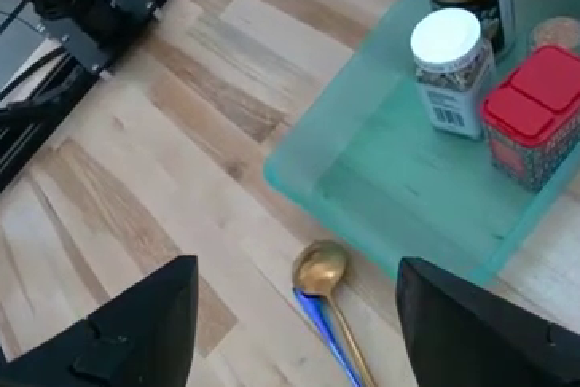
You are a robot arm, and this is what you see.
Query: Suppose a toy car drives from the red-lidded jar seen at [539, 109] straight to the photo's right side. Does it have to cross the middle of the photo?
Result: no
Query: If I put my fingers on the right side of the white-lidded jar seen at [450, 48], from the camera's view, are they between the white-lidded jar seen at [450, 48] and the red-lidded jar seen at [539, 109]?
Result: yes
Query: Which of the white-lidded jar seen at [450, 48] or the red-lidded jar seen at [539, 109] survives longer if the picture is cropped downward from its top?
Result: the red-lidded jar
Query: Which way, right or left, should a helper shove the white-lidded jar seen at [450, 48], as seen by the camera, so the gap between it and the gripper grows?
Result: right
